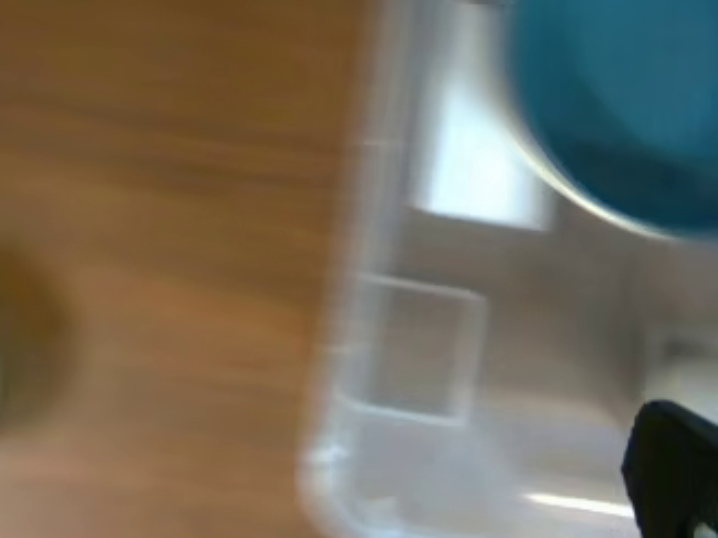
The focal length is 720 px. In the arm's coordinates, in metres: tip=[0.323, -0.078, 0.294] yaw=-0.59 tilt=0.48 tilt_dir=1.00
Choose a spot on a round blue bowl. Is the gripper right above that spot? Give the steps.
Round blue bowl: pixel (712, 34)
Spot straight below the gripper: (298, 264)
Gap right in the image ≈ 0.209 m
Gap up in the image ≈ 0.122 m
Image right, in the arm's axes = (cos(yaw), sin(yaw)) = (cos(-0.59), sin(-0.59)) = (0.831, -0.556)
Image up, in the arm's axes = (-sin(yaw), cos(yaw)) = (0.556, 0.831)
Move = gap right × image right + gap up × image up = 0.209 × (0.831, -0.556) + 0.122 × (0.556, 0.831) = (0.242, -0.015) m
Goal = tip + move = (0.323, -0.078) + (0.242, -0.015) = (0.565, -0.093) m
Length of the move = √(0.242² + (-0.015)²) = 0.242 m
Lined up (within 0.02 m)? 0.242 ≥ 0.02, so no
